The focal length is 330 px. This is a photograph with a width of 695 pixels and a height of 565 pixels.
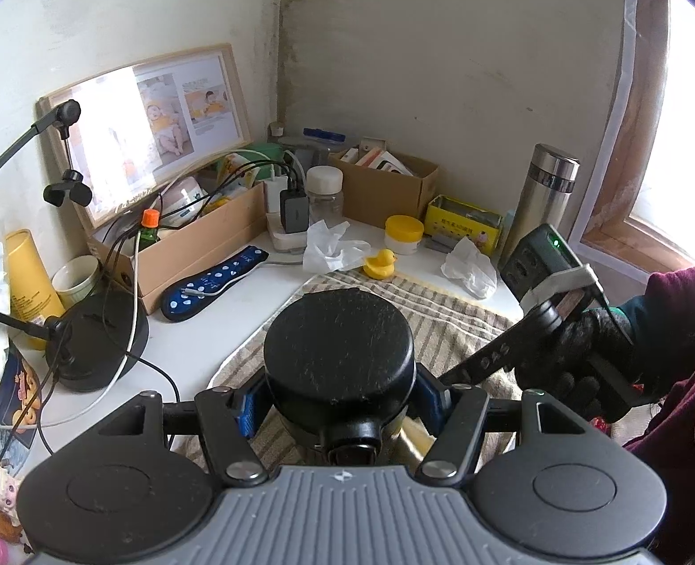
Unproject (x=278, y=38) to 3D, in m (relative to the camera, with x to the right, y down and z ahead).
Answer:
(-0.159, -0.576, 0.622)

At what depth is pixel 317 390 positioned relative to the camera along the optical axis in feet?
0.316

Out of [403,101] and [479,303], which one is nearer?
[479,303]

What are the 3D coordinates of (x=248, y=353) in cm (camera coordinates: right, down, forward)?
(-11.6, 8.2, 37.4)

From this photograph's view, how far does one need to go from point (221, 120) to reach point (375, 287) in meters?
0.428

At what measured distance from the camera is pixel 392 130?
0.643 metres

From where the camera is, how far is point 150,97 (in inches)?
16.34

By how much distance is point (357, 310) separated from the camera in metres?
0.123

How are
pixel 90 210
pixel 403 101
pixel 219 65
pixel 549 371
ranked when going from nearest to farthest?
pixel 549 371
pixel 90 210
pixel 219 65
pixel 403 101

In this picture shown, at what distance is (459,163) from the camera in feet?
2.016

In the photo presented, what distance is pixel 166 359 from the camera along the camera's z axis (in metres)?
0.355

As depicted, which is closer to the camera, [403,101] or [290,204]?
[290,204]

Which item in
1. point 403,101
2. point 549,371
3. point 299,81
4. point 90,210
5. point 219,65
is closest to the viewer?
point 549,371

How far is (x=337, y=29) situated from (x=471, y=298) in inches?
23.80

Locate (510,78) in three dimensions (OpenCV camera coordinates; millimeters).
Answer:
(298, -372, 472)

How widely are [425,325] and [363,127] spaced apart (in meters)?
0.461

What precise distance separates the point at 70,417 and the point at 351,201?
0.577 m

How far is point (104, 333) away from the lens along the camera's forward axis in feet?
1.097

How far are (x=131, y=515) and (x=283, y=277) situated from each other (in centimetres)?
46.7

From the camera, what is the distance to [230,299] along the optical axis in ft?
1.480

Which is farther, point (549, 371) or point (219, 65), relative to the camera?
point (219, 65)

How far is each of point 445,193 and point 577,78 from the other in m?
0.375

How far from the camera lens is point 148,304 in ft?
1.311
